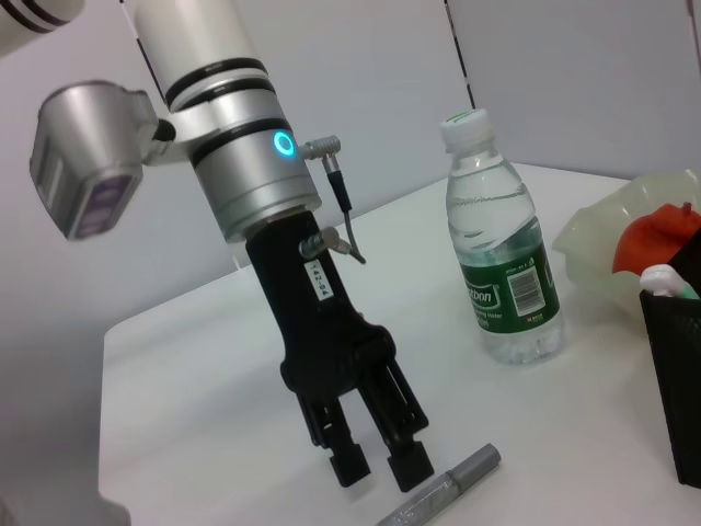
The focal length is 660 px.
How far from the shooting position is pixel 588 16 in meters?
0.70

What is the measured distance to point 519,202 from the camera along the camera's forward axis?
441 millimetres

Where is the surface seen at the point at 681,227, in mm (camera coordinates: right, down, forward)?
(223, -26, 461)

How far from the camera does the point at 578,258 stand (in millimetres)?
505

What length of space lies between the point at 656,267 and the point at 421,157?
72.2cm

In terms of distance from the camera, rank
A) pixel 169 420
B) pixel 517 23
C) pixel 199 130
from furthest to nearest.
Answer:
pixel 517 23 → pixel 169 420 → pixel 199 130

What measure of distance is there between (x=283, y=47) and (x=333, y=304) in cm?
62.7

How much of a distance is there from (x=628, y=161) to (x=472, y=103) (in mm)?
312

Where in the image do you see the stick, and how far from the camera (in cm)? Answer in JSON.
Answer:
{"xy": [443, 488], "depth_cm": 37.1}

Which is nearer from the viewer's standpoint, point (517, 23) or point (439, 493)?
point (439, 493)

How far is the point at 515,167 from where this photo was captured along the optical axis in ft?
3.10

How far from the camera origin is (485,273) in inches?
17.77

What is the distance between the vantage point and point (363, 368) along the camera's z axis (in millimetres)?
346

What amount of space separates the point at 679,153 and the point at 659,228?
0.23m

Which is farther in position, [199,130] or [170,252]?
[170,252]

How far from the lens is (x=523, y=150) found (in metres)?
0.93

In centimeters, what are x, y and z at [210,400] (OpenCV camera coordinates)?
(-13.1, 12.1, 59.3)

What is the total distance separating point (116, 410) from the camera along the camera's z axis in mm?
641
